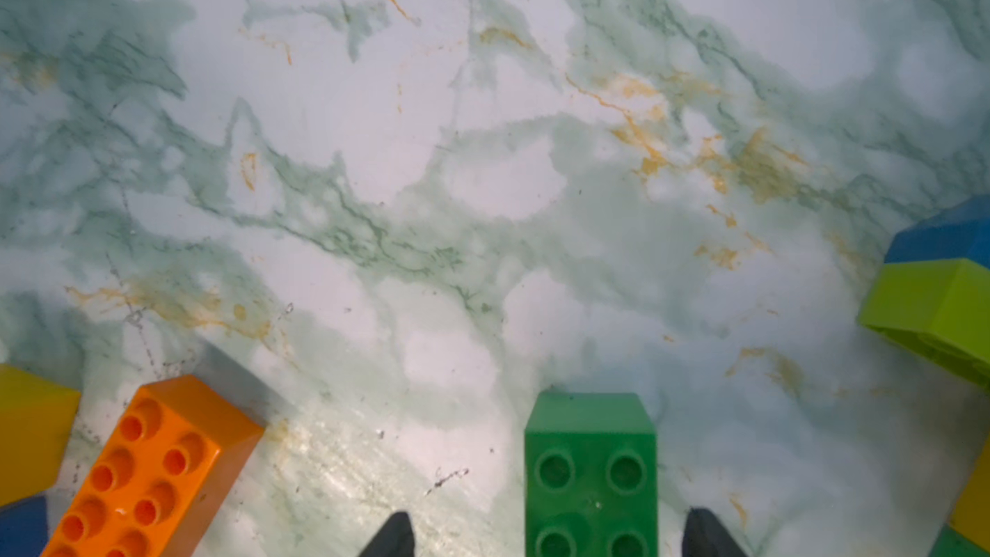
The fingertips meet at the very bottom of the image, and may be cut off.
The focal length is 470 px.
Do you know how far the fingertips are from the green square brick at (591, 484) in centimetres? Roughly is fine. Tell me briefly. My estimate: 2 centimetres.
